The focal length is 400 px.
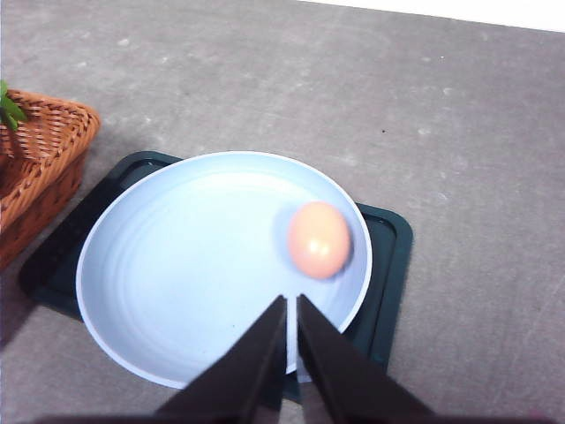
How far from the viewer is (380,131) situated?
40.7cm

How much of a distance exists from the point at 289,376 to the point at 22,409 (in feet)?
0.52

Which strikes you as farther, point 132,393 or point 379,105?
point 379,105

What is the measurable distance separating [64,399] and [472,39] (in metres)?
0.58

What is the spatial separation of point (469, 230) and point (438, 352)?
0.358 feet

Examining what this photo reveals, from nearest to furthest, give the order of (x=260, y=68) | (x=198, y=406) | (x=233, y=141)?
1. (x=198, y=406)
2. (x=233, y=141)
3. (x=260, y=68)

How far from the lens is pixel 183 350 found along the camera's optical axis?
25.1cm

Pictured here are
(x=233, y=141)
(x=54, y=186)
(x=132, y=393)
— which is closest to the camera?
(x=132, y=393)

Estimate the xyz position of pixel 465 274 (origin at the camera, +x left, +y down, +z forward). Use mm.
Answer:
(-129, 47, 296)

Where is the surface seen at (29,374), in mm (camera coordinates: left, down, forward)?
(163, 102, 250)

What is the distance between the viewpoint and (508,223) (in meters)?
0.33

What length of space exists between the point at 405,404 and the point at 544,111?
1.497ft

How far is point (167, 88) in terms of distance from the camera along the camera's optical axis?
1.513 feet

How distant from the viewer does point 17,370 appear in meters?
0.25

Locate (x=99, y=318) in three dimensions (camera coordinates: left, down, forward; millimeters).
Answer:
(118, 66, 248)

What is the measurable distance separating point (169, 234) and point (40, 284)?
0.308ft

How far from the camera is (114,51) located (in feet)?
1.70

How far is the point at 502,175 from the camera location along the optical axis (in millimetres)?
363

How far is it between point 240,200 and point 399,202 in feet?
0.45

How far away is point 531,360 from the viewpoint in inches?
9.99

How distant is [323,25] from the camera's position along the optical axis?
0.56 meters

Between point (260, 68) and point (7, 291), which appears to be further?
point (260, 68)

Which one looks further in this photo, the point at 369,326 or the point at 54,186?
the point at 54,186
